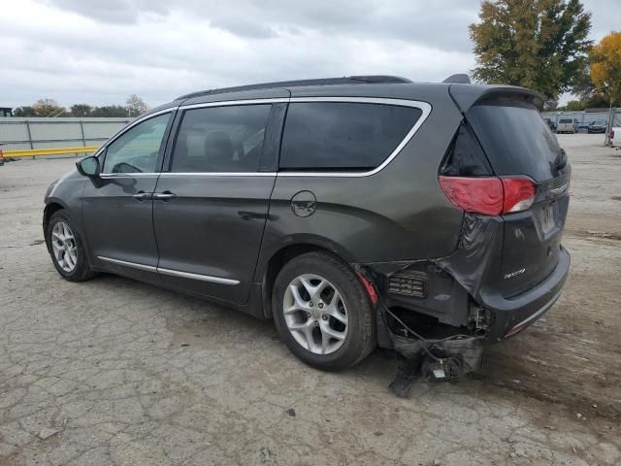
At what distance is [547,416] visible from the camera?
9.19 ft

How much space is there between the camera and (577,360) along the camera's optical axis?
3.42m

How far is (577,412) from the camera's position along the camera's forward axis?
2.84 metres

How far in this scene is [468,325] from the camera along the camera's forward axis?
2.78 meters

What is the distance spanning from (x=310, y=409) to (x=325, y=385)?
27cm

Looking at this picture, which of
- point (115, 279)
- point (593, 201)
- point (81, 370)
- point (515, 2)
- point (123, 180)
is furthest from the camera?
point (515, 2)

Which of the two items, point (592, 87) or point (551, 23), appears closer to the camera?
point (551, 23)

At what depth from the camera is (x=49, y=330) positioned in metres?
3.99

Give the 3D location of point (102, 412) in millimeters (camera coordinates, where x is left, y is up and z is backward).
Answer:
(1173, -1009, -2879)

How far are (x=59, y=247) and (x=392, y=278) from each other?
12.6ft

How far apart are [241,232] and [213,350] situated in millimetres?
874

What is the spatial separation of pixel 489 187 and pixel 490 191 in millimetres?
21

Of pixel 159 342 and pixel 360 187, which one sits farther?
pixel 159 342

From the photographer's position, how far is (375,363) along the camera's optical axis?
3434mm

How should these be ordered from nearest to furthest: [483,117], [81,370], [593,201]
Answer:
[483,117] → [81,370] → [593,201]

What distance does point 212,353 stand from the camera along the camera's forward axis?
3588mm

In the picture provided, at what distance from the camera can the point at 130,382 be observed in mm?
3195

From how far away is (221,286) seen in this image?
12.2ft

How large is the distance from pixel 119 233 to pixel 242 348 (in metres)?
1.64

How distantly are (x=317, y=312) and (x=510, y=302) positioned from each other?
1.14 metres

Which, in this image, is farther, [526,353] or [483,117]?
[526,353]

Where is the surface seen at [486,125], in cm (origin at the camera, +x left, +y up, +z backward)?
(-97, 59, -280)

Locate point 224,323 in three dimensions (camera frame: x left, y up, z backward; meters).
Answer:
(0.69, -0.73, -4.12)
